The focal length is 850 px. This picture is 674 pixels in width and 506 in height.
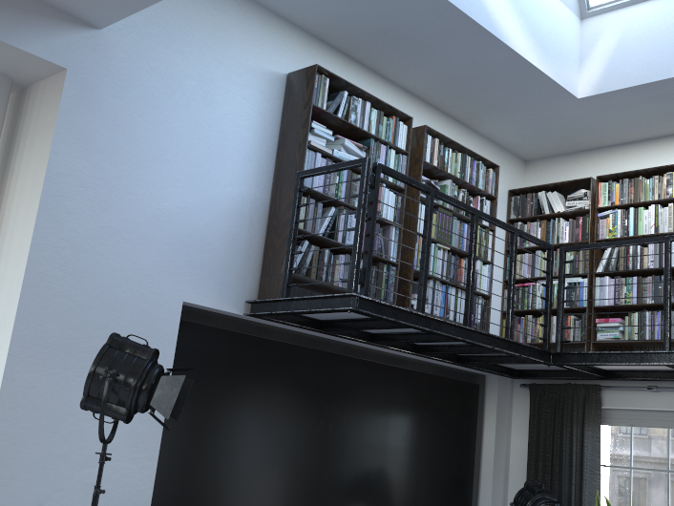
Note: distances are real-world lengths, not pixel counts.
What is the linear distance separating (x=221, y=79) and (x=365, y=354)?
2.30m

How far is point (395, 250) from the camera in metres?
6.14

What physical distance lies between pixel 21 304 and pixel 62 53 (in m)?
1.38

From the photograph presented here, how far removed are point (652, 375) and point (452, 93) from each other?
2.79 m

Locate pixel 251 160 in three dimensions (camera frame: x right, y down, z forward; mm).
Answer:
(-559, -607, 5604)

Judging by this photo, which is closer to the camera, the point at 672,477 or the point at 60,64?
the point at 60,64

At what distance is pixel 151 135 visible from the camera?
16.6ft

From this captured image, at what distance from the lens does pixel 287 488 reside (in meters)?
5.75

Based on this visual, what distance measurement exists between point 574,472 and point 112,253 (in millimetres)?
4224

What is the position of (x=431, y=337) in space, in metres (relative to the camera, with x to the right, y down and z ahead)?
(0.65, 0.58, 5.84)

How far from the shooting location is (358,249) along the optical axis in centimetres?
490

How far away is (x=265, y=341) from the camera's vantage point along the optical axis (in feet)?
18.8

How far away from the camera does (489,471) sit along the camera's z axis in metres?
7.28

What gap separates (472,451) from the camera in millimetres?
7260

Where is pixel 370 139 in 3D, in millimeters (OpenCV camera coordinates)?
(244, -812, 6046)

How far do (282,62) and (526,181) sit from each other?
3151 mm

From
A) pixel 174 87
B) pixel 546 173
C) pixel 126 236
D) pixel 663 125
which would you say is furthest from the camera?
pixel 546 173

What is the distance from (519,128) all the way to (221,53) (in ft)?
9.75

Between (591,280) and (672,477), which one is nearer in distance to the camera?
(672,477)

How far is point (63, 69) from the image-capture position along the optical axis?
4.73 m

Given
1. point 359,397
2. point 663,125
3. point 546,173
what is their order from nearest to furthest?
point 359,397 → point 663,125 → point 546,173

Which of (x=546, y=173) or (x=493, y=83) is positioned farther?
(x=546, y=173)

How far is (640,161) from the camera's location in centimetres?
723
